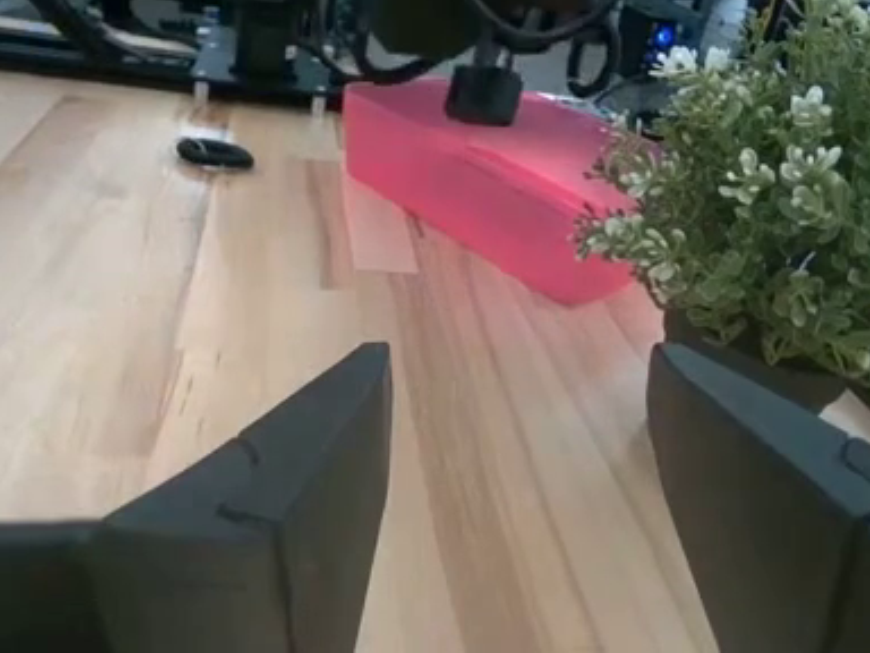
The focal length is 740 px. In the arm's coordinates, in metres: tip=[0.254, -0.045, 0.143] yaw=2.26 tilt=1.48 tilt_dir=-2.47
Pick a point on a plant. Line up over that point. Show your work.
Plant: at (859, 223)
Going straight down, the gripper lands: below the image
Offset right in the image ~ 0.122 m
Offset up in the image ~ 0.123 m
Image right, in the arm's axes = (cos(yaw), sin(yaw)) = (cos(2.26), sin(2.26)) = (-0.636, 0.772)
Image up, in the arm's axes = (-sin(yaw), cos(yaw)) = (-0.772, -0.636)
Move = offset right * image right + offset up * image up = 0.122 * (-0.636, 0.772) + 0.123 * (-0.772, -0.636) = (-0.173, 0.016) m
Goal = tip + move = (0.254, -0.045) + (-0.173, 0.016) = (0.081, -0.029) m
Distance to move = sqrt((-0.173)**2 + 0.016**2) = 0.174 m
Lined up before moving (within 0.02 m)? 0.174 >= 0.02, so no
